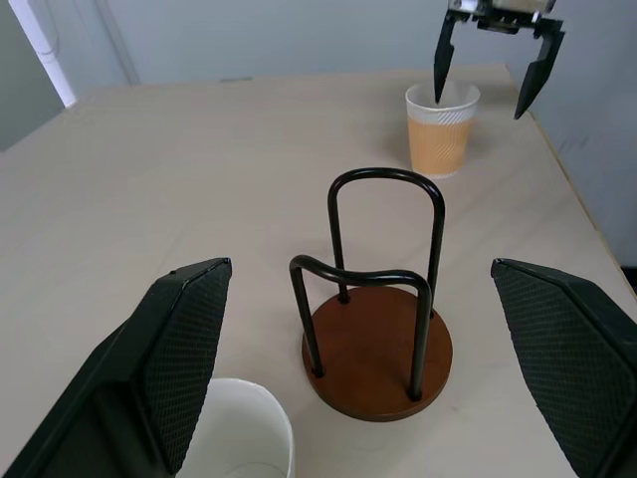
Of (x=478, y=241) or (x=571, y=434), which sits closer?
(x=571, y=434)

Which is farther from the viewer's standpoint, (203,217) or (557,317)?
(203,217)

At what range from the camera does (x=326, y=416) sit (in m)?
0.252

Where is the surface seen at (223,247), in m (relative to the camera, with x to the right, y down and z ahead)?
(-0.091, 0.006, 0.382)

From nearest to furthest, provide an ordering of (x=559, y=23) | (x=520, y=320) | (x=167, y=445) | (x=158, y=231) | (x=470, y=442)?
(x=167, y=445)
(x=520, y=320)
(x=470, y=442)
(x=559, y=23)
(x=158, y=231)

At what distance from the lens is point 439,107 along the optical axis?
43.1cm

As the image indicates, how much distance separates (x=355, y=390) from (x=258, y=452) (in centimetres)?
7.2

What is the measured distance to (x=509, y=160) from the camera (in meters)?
0.429

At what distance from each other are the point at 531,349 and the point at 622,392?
0.083 ft

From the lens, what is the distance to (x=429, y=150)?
1.351ft

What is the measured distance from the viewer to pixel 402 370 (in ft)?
0.840

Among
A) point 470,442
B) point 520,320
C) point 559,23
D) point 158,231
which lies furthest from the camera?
point 158,231

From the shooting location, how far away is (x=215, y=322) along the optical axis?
0.090 metres

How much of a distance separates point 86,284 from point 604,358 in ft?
1.331

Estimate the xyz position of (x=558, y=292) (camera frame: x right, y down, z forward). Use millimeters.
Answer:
(47, 10, 76)

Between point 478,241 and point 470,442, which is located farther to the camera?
point 478,241

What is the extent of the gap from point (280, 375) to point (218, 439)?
85mm

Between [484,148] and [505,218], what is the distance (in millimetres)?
128

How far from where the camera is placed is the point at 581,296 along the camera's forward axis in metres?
0.072

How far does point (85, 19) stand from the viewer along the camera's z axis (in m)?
0.958

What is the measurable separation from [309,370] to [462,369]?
10.2 cm

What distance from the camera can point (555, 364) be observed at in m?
0.076

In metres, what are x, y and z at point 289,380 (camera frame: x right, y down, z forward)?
(-0.019, 0.097, 0.272)
